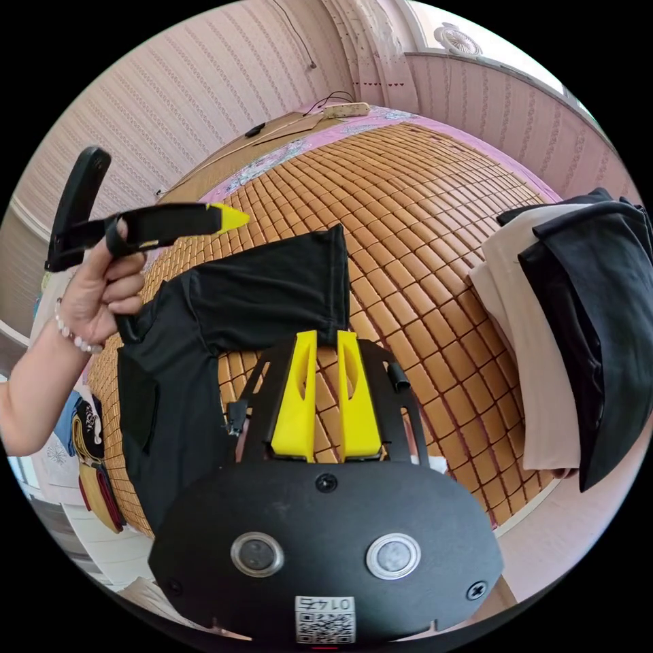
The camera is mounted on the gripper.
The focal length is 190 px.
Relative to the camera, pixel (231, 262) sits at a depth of 0.304 m.
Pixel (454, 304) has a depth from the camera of 0.188 m.
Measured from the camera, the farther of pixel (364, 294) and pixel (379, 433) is pixel (364, 294).
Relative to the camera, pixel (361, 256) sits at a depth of 0.240 m.
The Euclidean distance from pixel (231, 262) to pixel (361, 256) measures 0.228 m.
